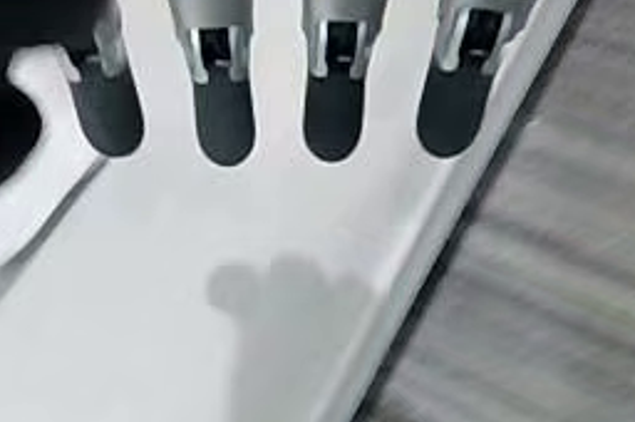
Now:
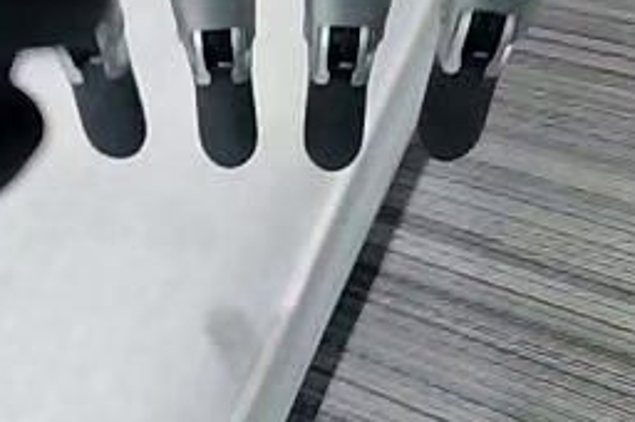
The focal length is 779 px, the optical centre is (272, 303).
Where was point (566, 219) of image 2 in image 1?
out of view
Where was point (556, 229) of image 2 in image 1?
out of view
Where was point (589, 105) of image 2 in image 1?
out of view
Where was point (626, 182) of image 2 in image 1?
out of view
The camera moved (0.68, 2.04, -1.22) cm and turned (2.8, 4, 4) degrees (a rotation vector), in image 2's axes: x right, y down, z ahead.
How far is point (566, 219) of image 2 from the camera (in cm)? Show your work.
In image 1: out of view, so can't triangulate
Depth ≈ 59.0 cm
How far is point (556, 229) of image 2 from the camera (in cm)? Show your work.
In image 1: out of view, so can't triangulate
Depth ≈ 59.0 cm
